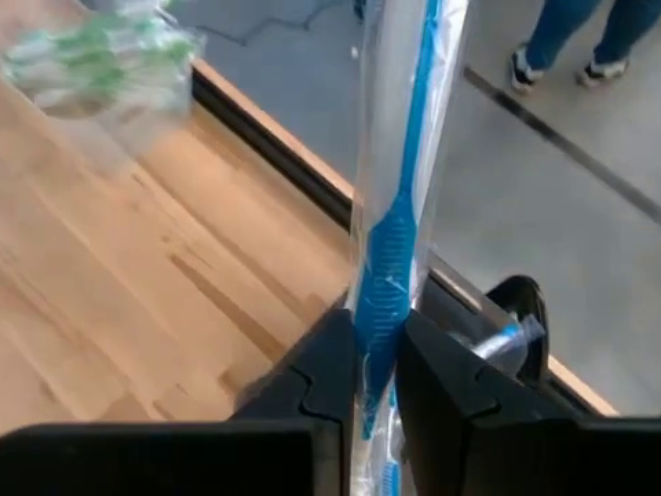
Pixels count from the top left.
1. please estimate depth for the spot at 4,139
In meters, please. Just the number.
0.436
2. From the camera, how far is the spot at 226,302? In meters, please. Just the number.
0.399
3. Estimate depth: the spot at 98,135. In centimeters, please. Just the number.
44.9
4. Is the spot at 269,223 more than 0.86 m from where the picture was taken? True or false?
False
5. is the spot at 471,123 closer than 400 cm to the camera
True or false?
True
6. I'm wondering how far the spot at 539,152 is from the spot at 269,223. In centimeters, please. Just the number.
156.7
